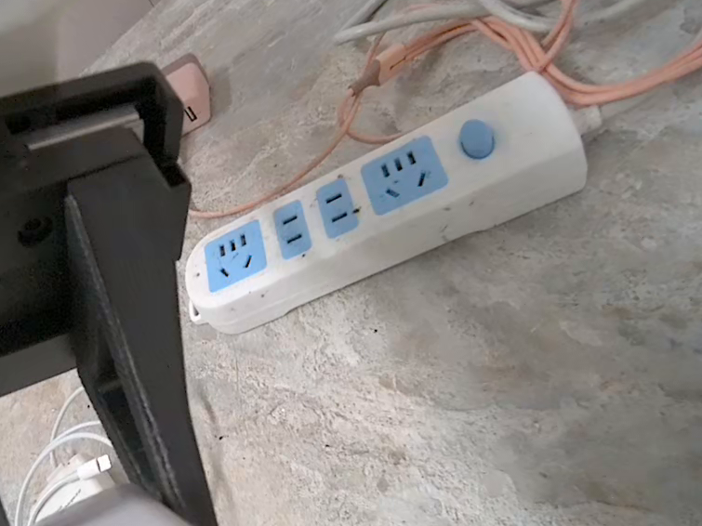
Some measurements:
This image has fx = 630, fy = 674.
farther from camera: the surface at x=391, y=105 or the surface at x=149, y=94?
surface at x=391, y=105
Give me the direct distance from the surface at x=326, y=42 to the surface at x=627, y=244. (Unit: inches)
9.2
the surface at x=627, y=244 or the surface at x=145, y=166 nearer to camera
surface at x=145, y=166
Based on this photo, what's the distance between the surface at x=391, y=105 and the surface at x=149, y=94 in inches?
10.7
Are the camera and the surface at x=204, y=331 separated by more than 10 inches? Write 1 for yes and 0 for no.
1
